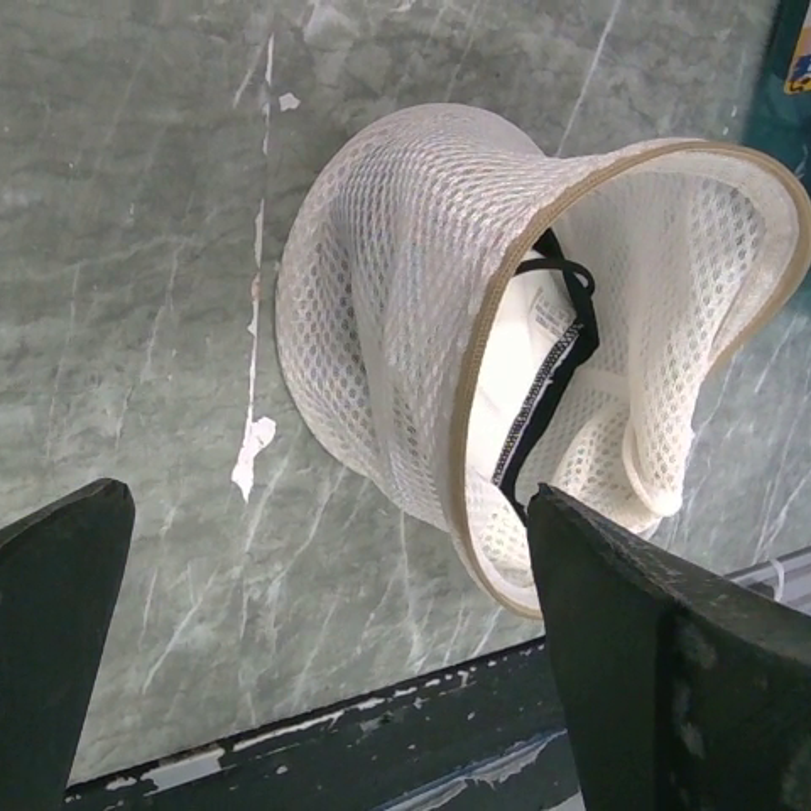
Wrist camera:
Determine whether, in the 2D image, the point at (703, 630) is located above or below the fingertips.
below

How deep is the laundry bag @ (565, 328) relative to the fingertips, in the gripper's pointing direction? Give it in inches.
6.3 in

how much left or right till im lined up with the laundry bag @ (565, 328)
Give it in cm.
right by 10.0 cm

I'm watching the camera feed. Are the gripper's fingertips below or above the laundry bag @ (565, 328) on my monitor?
below

